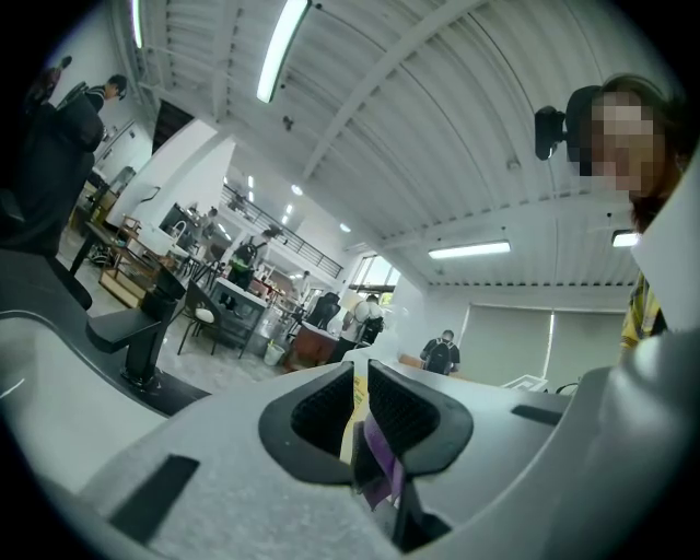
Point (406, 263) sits 3.85 meters from the camera.
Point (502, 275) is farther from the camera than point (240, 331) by 0.60 meters.
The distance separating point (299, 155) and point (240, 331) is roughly 2.84 meters.
